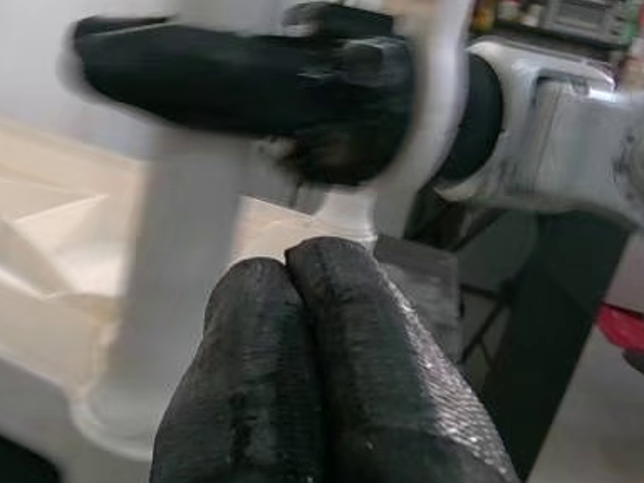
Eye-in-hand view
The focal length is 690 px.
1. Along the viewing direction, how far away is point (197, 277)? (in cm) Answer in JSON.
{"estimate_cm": 23.4}
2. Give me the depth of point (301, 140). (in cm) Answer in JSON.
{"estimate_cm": 21.7}
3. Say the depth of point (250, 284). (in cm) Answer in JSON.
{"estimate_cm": 8.1}
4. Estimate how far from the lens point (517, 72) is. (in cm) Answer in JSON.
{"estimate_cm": 26.0}
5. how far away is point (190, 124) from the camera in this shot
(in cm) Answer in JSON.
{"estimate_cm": 20.6}
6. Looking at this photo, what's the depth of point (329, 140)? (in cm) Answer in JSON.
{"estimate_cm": 21.9}
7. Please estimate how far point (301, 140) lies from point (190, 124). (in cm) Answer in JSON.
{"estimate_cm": 3.6}
